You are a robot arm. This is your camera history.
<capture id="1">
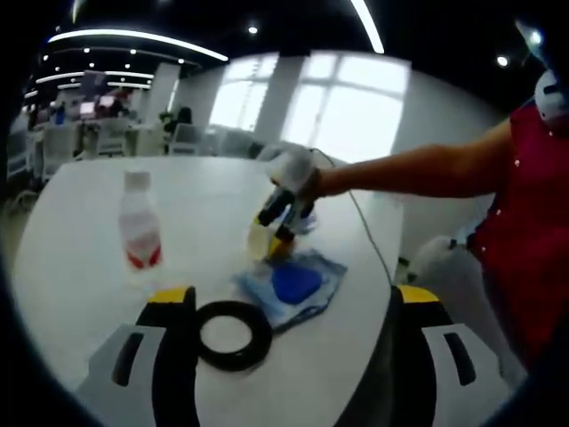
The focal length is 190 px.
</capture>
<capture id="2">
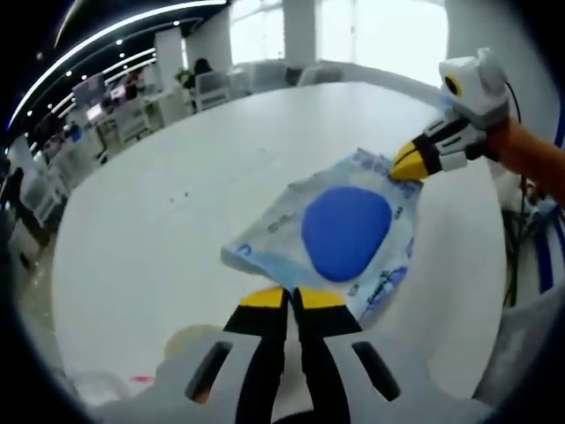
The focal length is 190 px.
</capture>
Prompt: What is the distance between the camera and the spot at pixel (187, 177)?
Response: 14.1 inches

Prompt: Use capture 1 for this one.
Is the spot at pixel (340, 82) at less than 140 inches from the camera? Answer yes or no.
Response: Yes

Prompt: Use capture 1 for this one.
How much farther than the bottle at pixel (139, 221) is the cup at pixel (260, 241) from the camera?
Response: 8.4 inches

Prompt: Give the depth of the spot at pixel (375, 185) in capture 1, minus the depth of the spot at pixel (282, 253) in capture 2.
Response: 6.1 inches

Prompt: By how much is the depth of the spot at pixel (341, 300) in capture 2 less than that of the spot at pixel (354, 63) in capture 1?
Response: 80.4 inches

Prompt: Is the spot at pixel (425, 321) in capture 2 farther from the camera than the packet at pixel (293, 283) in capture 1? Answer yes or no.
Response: No

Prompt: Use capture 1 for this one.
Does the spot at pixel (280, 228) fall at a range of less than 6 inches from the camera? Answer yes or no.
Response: No

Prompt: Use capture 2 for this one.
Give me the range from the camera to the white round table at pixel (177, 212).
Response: 11.3 inches

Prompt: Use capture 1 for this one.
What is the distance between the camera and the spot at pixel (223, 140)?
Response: 96.2 inches

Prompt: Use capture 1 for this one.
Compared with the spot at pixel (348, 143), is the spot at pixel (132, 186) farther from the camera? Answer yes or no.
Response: No

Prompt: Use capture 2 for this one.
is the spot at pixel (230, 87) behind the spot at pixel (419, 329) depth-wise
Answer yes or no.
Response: Yes

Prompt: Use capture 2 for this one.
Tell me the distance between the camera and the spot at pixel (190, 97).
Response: 80.2 inches

